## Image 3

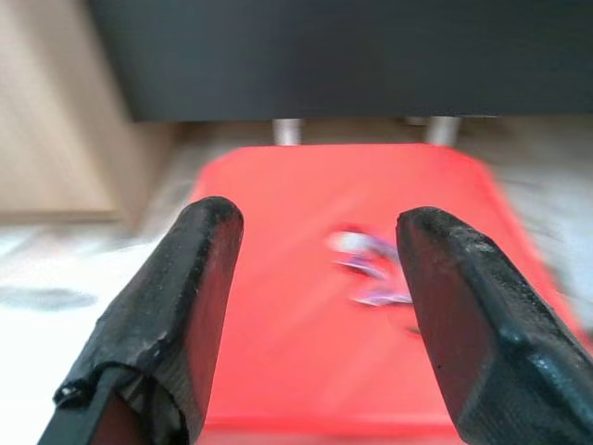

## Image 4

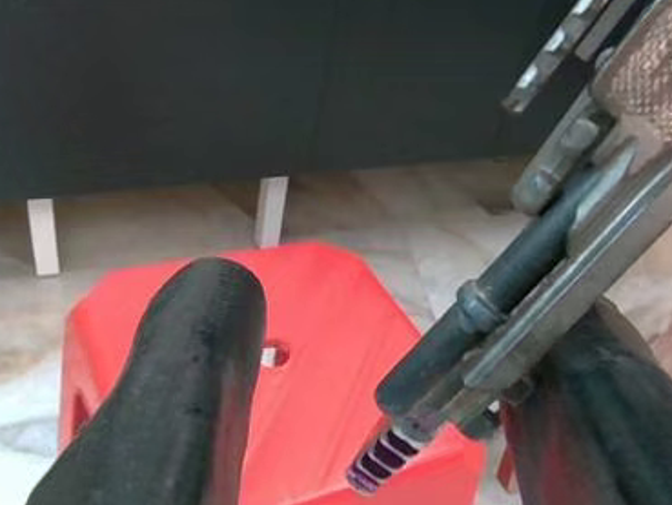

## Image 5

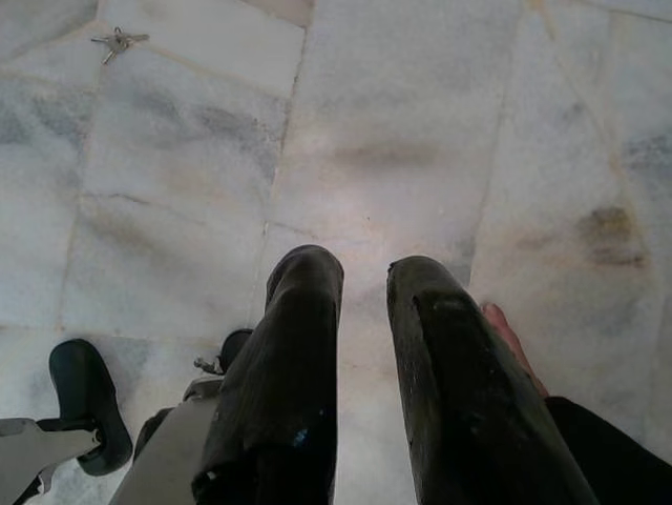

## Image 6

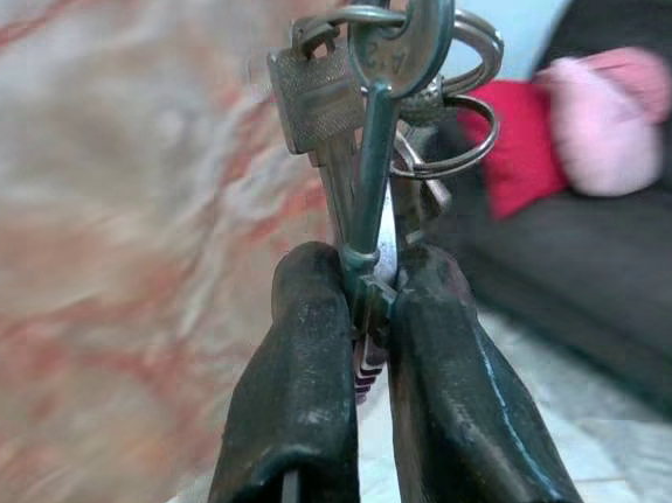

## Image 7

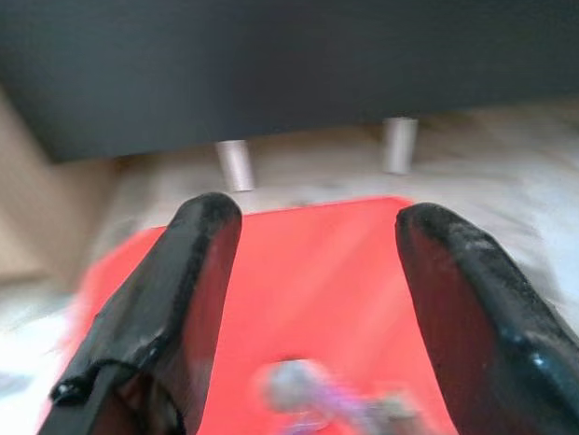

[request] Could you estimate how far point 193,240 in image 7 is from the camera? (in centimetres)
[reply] Estimated at 7.2 centimeters.
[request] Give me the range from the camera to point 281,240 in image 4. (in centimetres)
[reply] 149.2 centimeters or so.
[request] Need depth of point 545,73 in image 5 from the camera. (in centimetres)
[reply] Roughly 68.9 centimeters from the viewpoint.
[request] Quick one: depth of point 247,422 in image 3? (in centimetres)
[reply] It's roughly 19.1 centimeters from the lens.
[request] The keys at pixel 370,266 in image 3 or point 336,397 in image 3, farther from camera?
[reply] The keys at pixel 370,266 in image 3.
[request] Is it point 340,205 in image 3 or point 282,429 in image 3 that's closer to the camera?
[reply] Point 282,429 in image 3, it seems.
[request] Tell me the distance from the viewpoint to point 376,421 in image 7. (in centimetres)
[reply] I'd say 17.3 centimeters.
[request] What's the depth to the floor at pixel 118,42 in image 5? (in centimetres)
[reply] Depth: 65.5 centimeters.
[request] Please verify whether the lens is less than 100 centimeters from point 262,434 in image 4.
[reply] yes
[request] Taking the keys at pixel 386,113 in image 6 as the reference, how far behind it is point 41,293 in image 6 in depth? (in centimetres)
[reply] 29.8 centimeters.
